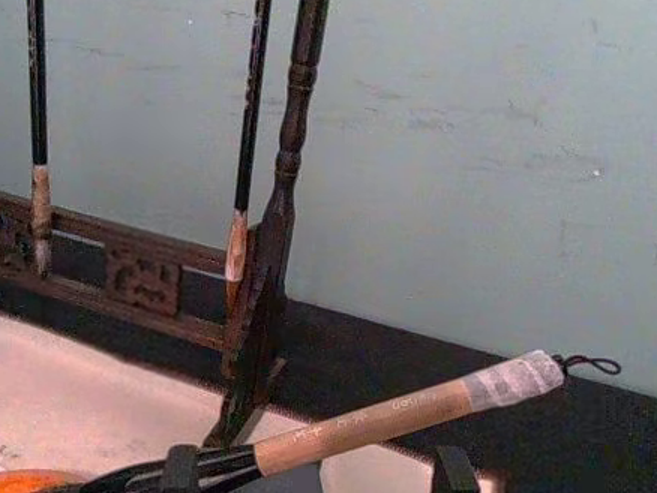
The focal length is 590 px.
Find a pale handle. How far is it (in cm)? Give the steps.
Location: (530, 375)
Endpoints: (258, 464), (558, 366)
Span in the image = sqrt((558 - 258)^2 + (464 - 366)^2) = 316 px
Real span: about 11.3 cm
Depth = focal length * real span / span in the image = 590 * 11.3 / 316 = 21.1 cm
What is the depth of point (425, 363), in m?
0.442
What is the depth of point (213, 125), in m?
0.484
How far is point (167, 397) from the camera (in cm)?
36.8
